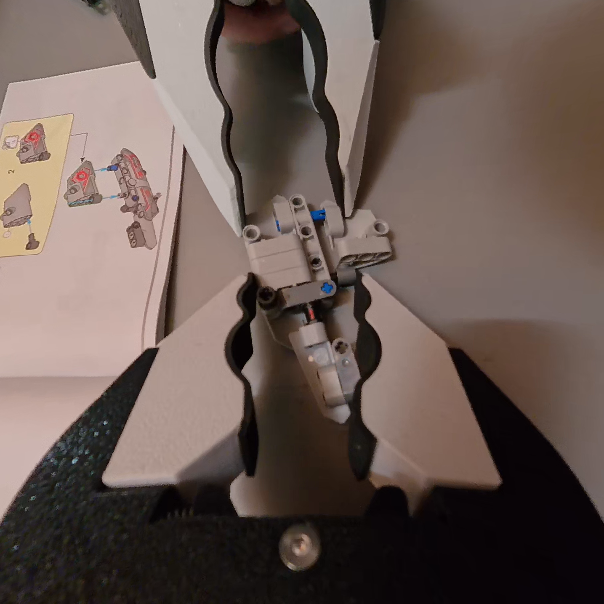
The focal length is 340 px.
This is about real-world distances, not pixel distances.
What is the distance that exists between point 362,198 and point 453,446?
0.420 ft

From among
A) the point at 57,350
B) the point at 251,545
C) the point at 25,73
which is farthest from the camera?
the point at 25,73

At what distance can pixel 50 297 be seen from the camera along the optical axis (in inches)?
6.72

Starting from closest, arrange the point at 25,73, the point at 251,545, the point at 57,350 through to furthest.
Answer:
the point at 251,545 < the point at 57,350 < the point at 25,73

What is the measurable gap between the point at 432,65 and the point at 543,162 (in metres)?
0.078

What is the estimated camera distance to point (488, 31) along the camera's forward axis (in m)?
0.186

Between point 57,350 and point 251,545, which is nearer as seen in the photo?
point 251,545

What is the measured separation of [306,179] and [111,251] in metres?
0.106

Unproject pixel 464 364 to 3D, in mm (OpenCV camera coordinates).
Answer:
(43, 17, 89)

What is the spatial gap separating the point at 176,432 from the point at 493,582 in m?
0.059

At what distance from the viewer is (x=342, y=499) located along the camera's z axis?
5.05 inches

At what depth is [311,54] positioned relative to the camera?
163 millimetres

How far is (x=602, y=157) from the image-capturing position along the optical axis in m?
0.155

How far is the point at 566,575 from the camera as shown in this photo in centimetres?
4.9

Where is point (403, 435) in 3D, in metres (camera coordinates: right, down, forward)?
(0.021, 0.028, 0.070)

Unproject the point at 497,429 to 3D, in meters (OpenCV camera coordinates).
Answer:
(0.042, 0.027, 0.071)

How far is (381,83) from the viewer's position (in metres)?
0.186

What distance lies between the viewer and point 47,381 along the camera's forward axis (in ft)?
0.505

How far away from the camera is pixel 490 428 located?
71mm

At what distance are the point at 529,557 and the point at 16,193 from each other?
27.1 cm

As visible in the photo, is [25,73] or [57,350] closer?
[57,350]

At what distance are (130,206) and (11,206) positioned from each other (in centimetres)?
7.6
